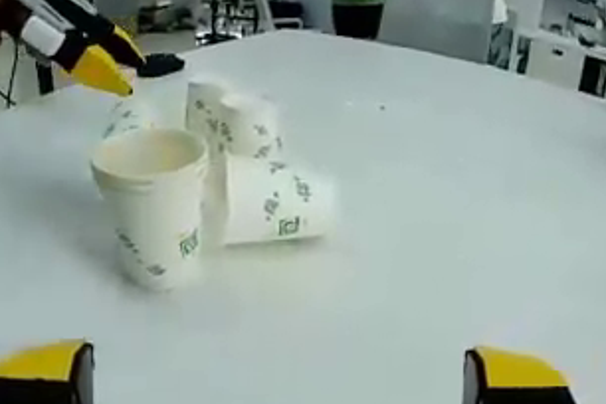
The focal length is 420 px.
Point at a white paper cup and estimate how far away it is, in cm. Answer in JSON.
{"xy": [248, 131], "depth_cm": 36.0}
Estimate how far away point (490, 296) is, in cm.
26.3
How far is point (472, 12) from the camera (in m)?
1.438
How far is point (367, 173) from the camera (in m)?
0.434
